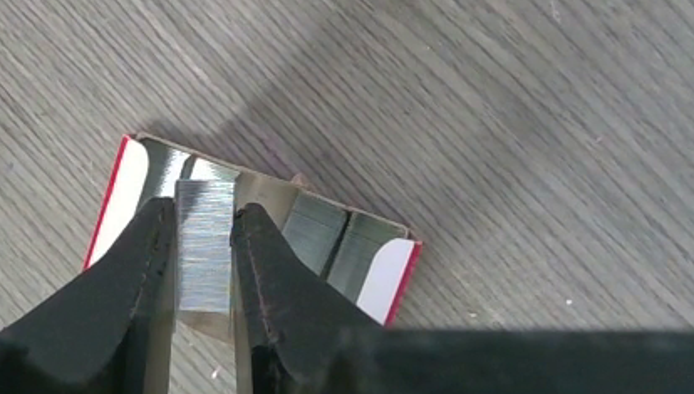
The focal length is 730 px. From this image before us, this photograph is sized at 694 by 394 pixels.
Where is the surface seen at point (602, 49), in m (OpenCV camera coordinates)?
(0.054, -0.032, 0.166)

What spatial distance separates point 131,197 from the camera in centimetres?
16.9

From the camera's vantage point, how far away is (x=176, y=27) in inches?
6.58

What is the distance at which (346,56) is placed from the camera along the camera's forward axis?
0.168 metres

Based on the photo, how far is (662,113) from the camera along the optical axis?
169 millimetres

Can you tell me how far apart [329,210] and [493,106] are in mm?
44

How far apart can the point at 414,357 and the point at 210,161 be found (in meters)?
0.141

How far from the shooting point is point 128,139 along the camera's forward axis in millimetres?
169

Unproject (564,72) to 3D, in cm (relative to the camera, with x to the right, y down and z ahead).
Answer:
(4.7, -2.8, 16.8)

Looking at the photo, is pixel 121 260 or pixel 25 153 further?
pixel 25 153

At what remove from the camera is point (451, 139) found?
0.171 metres

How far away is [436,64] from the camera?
0.168 metres

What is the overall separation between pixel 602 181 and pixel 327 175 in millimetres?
60

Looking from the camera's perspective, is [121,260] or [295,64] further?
[295,64]

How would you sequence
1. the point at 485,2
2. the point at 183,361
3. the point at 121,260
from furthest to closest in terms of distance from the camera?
the point at 183,361, the point at 485,2, the point at 121,260

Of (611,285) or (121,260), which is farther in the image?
(611,285)

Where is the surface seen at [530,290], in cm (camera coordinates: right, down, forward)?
(4.1, 2.1, 17.8)

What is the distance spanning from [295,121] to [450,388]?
0.140 metres

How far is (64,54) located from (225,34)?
0.135 ft

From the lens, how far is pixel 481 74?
0.168m

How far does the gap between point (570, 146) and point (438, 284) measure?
43mm

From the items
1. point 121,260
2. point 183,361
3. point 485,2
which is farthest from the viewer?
point 183,361

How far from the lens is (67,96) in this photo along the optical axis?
171mm
